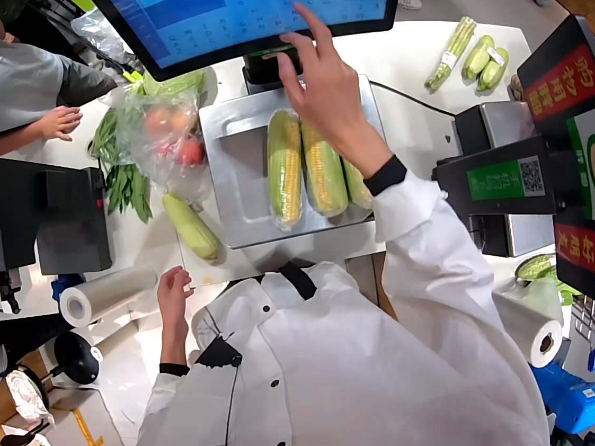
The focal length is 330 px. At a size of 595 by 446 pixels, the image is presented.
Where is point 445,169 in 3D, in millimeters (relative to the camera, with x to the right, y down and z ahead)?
(351, -128, 705)

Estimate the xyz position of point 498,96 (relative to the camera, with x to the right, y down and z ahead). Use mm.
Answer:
(603, -373, 771)

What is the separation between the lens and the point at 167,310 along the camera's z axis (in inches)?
20.88

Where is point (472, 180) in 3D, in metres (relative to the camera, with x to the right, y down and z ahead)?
(0.361, -0.091, 0.594)

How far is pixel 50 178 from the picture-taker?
52.6cm

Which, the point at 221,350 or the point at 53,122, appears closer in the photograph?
the point at 221,350

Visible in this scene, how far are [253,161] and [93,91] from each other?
2.762 ft

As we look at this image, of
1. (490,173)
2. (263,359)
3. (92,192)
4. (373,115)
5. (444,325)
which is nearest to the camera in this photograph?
(444,325)

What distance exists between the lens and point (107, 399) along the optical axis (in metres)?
1.54

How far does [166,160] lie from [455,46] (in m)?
0.83

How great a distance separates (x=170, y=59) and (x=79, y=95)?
0.82m

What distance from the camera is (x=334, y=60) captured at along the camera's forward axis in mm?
331

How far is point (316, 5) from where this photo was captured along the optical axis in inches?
14.76

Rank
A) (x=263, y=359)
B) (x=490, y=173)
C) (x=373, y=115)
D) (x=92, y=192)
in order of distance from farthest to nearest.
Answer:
(x=92, y=192) → (x=373, y=115) → (x=490, y=173) → (x=263, y=359)

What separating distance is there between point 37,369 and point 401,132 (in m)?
2.30

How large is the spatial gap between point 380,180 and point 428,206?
6.8 cm

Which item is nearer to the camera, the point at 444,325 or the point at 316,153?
the point at 444,325

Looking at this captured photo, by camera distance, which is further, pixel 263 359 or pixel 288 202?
pixel 288 202

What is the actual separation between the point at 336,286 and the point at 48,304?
3.008 feet

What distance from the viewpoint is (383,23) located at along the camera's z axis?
0.42 meters

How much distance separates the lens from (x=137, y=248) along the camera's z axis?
76.7 cm

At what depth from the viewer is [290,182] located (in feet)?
1.90

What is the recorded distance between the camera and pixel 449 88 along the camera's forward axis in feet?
2.52
